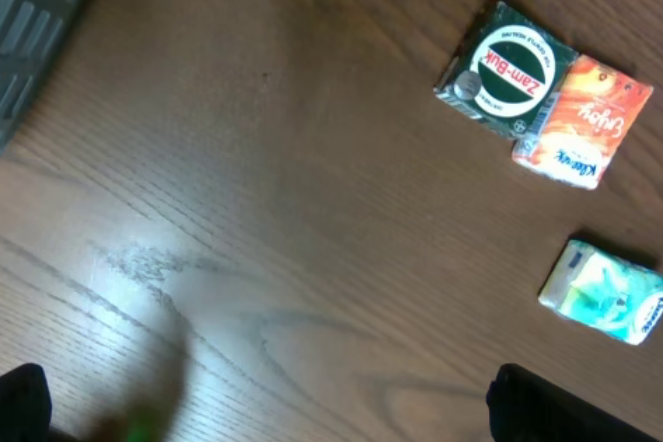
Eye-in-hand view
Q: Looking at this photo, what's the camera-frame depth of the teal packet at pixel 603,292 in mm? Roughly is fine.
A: 318
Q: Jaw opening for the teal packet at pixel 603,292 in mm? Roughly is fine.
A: 51
